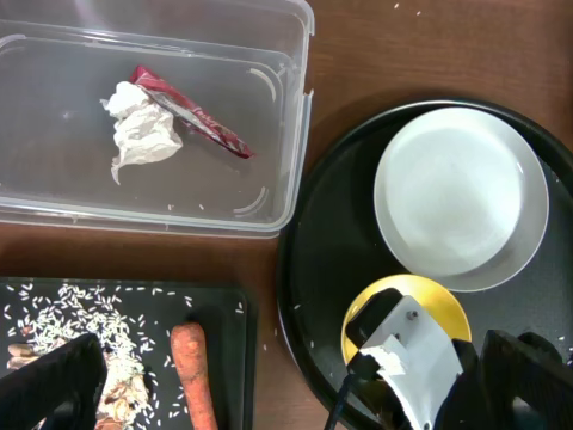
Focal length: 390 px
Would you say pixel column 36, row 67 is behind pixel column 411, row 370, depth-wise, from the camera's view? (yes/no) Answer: Yes
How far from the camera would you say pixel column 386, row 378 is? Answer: 22.8 cm or so.
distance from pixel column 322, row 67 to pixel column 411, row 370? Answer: Looks like 31.1 cm.
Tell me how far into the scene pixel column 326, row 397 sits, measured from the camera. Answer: About 36.1 cm.
